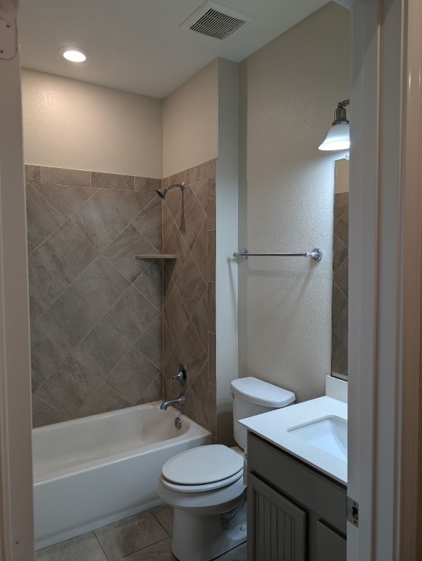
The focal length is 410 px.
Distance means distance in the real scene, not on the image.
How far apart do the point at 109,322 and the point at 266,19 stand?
7.10 ft

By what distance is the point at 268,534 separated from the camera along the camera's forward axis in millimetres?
1604

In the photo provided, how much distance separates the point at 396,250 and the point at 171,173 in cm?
246

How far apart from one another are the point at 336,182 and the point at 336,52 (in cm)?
61

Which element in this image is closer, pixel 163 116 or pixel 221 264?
pixel 221 264

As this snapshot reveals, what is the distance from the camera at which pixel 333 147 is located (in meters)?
1.84

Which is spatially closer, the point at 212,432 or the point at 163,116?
the point at 212,432

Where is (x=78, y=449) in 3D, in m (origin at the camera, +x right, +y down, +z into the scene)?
(-0.94, 1.19, 2.87)

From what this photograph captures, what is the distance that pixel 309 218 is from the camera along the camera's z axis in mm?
2121

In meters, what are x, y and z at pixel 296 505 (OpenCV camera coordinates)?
(0.31, 0.81, 1.46)

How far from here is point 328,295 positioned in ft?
6.64

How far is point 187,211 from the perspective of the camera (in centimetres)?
289

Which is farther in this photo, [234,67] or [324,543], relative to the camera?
[234,67]

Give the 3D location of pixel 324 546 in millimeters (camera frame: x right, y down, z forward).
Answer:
(373, 875, 1338)

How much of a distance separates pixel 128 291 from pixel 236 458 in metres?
1.47

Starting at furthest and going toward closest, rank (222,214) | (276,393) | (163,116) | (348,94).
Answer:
(163,116), (222,214), (276,393), (348,94)

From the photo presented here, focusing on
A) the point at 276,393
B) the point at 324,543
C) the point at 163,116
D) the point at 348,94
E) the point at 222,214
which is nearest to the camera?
the point at 324,543

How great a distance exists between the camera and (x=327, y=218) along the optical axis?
2.01 m

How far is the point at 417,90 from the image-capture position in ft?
2.81

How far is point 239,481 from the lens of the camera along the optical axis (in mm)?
2076

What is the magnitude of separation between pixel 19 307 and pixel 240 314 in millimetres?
2140

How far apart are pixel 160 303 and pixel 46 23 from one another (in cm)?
194

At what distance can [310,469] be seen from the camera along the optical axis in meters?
1.39
